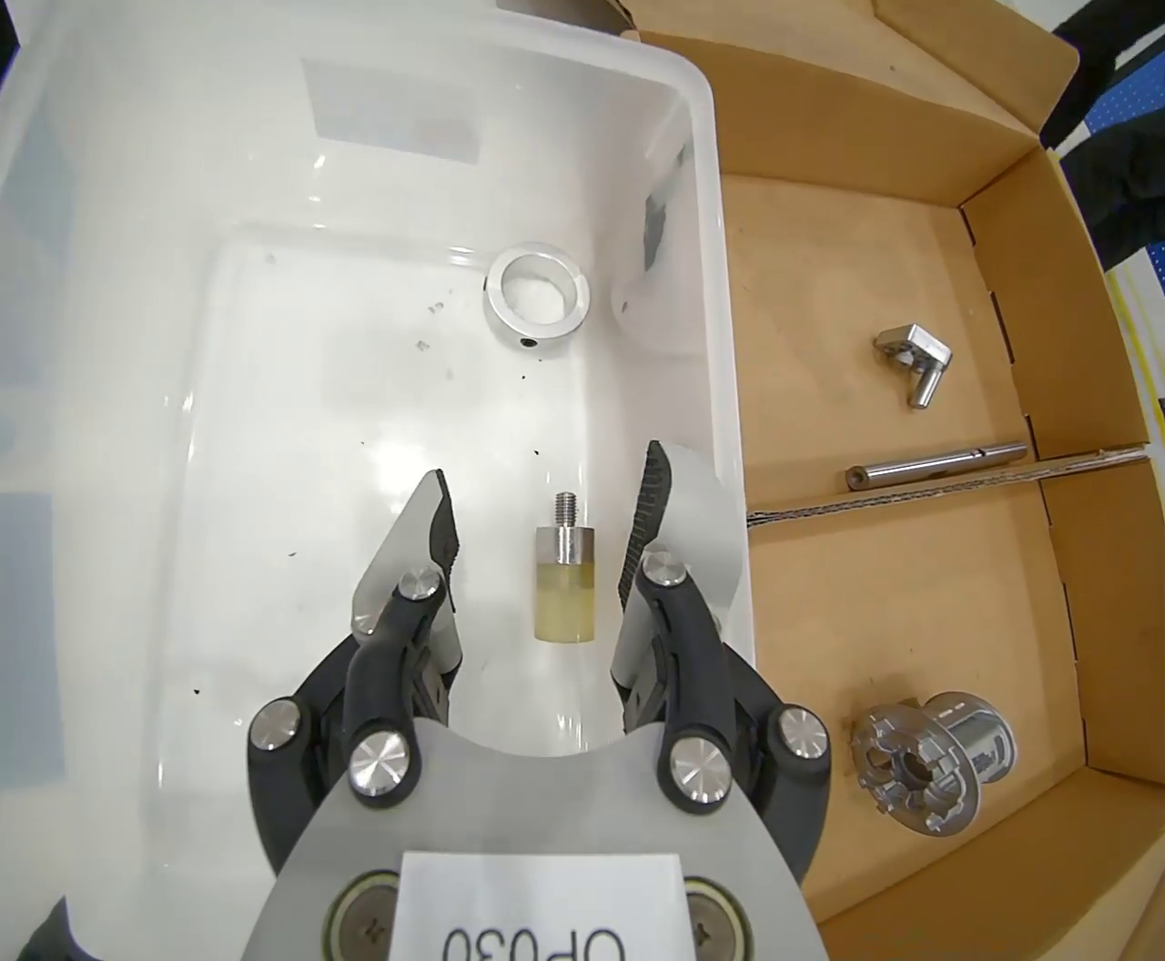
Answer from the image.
What's your best estimate of how long the threaded stud at (565, 583) is? Spell it out.
Sixty millimetres.
Check whether the width of the threaded stud at (565, 583) is under 10 millimetres. (Y/N)
N.
Distance, the cardboard box at (912, 593) to the small bracket at (916, 358)? Spell it out.
One hundred forty millimetres.
depth from camera for the threaded stud at (565, 583)
Spell it out.
One hundred seventy-three millimetres.
